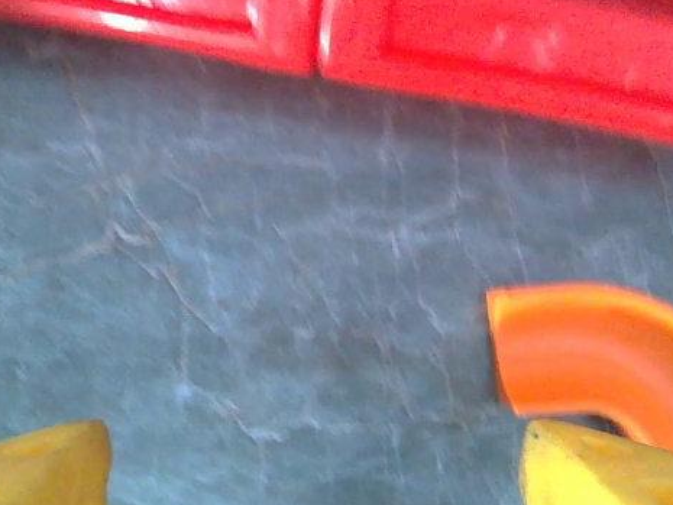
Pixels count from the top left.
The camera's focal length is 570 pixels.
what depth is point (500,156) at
171 mm.
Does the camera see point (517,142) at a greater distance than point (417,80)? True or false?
True.
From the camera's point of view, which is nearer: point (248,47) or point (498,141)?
Point (248,47).
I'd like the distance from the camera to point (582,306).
151 mm.
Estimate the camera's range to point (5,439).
168 mm.
